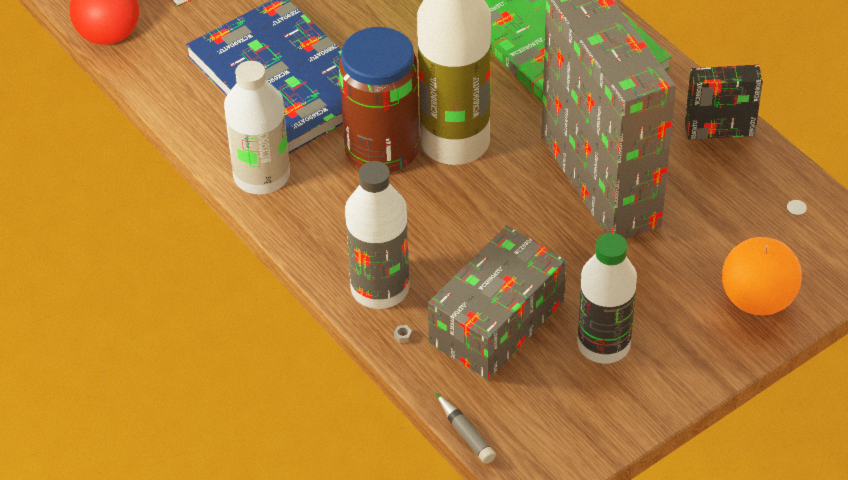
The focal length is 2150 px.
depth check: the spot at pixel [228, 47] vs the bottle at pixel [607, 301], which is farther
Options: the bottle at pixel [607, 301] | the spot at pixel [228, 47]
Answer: the spot at pixel [228, 47]
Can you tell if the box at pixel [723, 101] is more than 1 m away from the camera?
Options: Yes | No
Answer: Yes
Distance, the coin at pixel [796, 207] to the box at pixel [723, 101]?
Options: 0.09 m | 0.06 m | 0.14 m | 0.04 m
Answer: 0.14 m
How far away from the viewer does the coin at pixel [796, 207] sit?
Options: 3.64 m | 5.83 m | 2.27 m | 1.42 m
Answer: 2.27 m
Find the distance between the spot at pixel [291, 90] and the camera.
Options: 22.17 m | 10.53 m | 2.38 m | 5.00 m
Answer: 2.38 m
